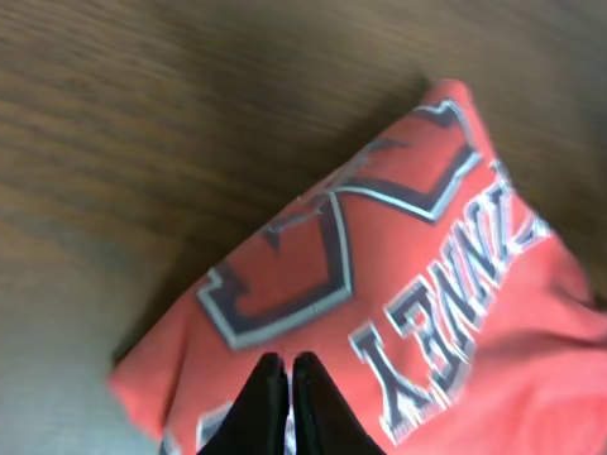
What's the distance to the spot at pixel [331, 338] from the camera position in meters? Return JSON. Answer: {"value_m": 0.148}
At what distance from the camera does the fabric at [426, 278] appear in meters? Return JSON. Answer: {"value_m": 0.165}
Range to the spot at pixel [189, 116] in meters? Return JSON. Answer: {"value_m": 0.193}
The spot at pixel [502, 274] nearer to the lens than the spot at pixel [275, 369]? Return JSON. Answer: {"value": false}
